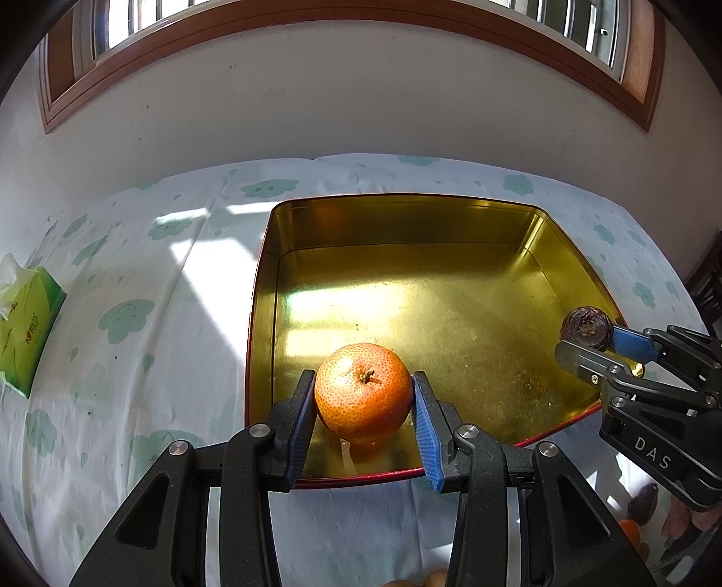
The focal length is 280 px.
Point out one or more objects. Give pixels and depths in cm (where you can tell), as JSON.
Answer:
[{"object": "green tissue pack", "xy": [27, 325]}, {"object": "gold tin tray", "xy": [406, 216], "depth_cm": 20.9}]

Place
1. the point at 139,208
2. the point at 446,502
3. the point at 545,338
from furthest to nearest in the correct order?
the point at 139,208 → the point at 545,338 → the point at 446,502

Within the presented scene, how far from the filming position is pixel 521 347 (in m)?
0.175

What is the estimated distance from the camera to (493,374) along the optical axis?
16.3 cm

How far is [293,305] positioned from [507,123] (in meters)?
0.530

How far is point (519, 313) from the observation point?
0.637ft

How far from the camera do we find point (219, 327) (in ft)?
0.576

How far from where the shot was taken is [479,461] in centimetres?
6.1

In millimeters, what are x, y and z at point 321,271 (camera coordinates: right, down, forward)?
(-31, -26, 209)

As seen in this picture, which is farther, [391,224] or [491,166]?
[491,166]

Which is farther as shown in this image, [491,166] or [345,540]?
[491,166]

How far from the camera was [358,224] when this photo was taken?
8.24 inches

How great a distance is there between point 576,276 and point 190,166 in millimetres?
629

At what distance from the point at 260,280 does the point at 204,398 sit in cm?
8.2

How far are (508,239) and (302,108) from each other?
395 millimetres

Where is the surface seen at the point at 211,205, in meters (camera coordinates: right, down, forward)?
(-0.173, -0.114, 0.269)

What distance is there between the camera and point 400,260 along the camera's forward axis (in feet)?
0.722

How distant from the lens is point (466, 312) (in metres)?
0.193
